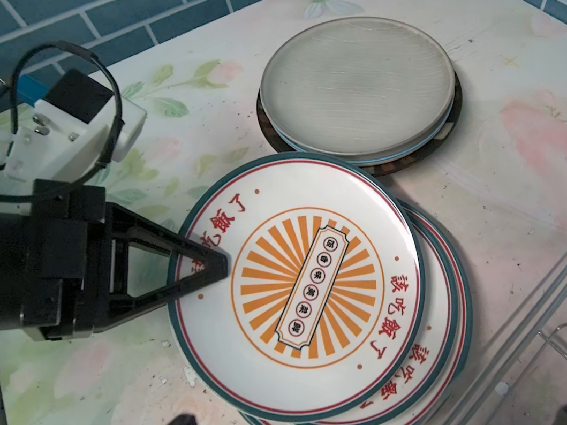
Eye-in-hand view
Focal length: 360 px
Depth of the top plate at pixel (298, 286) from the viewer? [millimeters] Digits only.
278
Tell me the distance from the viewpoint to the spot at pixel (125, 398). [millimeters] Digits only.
310
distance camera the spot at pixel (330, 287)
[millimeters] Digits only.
275
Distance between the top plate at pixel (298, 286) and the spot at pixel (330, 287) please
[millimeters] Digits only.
24
